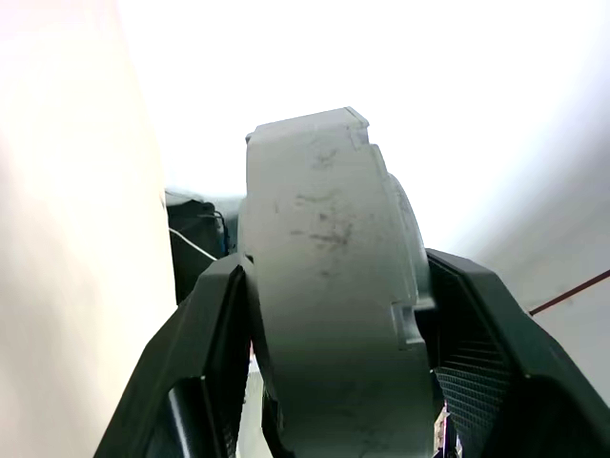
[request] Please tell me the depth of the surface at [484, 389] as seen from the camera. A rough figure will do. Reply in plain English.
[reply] Looks like 66mm.
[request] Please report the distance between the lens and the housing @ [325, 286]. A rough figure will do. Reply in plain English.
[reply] Estimated at 71mm.
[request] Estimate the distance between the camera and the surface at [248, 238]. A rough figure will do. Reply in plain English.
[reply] Depth: 79mm.
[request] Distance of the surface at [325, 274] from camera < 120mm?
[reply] Yes.
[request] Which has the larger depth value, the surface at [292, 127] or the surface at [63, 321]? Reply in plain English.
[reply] The surface at [63, 321] is more distant.
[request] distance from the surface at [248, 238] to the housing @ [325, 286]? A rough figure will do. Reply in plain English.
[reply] Around 20mm.
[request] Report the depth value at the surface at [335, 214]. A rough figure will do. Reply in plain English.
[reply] Around 77mm.
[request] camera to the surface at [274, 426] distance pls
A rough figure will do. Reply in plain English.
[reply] Looks like 73mm.
